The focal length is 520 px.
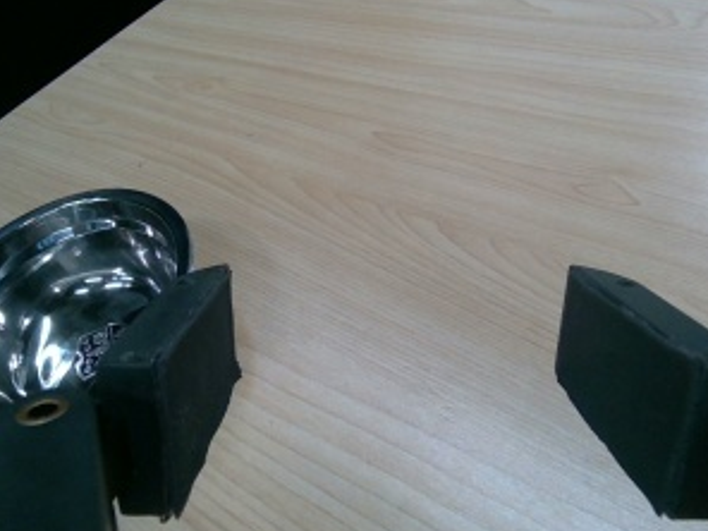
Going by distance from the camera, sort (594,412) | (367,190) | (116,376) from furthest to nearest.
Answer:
1. (367,190)
2. (594,412)
3. (116,376)

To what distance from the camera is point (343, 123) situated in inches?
13.46

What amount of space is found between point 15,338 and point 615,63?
0.377 metres

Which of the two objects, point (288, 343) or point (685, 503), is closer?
point (685, 503)

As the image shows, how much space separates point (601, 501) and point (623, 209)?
0.464 feet

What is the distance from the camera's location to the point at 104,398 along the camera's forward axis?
0.066 meters

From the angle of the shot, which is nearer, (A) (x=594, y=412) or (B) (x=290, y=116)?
(A) (x=594, y=412)

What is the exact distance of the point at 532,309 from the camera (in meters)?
0.231

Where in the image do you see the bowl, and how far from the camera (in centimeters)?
[49, 307], 26.4 centimeters

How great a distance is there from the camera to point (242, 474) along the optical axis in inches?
8.21

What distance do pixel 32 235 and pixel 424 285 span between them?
0.200m

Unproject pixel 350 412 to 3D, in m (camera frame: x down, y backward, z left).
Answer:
(0.061, -0.217, 0.002)

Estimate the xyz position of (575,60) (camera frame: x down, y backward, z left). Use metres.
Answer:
(-0.133, -0.338, -0.144)

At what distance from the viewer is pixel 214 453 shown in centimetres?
21.6

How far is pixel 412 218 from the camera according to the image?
0.278m

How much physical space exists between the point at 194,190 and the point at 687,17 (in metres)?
0.342

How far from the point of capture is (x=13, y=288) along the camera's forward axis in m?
0.258

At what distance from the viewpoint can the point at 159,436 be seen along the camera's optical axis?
0.067m
